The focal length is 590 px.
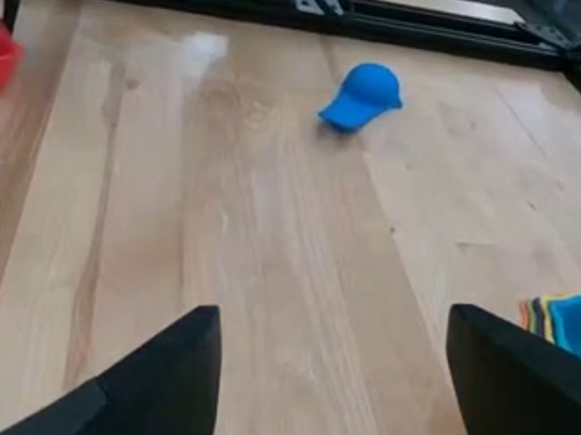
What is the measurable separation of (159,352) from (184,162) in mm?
325

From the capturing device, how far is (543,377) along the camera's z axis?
75mm

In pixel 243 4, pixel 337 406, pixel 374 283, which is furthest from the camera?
pixel 243 4

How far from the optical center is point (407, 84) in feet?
1.849

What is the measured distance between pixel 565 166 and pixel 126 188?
372 mm

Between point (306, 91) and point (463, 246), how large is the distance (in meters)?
0.197

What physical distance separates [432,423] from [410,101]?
1.078ft

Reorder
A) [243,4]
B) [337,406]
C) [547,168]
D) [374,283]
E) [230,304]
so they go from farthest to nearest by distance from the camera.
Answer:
[243,4] > [547,168] > [374,283] > [230,304] > [337,406]

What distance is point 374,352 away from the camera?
1.031ft

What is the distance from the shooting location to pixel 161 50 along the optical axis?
50.5 cm

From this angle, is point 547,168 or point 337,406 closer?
point 337,406

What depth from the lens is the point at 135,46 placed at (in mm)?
500

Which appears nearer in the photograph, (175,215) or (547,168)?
(175,215)

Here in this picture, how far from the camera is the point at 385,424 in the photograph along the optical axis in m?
0.282

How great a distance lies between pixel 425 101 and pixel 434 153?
0.289ft

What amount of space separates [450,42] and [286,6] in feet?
0.600

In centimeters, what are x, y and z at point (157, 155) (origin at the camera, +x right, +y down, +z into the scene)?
(-9.0, -4.2, 39.8)

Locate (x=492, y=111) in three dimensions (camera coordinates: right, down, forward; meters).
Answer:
(0.191, -0.100, 0.561)

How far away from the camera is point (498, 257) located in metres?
0.399

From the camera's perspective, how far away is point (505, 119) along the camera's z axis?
55.5 cm

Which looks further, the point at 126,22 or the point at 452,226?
the point at 126,22

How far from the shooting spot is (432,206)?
42.5cm

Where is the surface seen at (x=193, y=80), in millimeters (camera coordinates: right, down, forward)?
(-79, -111, 479)
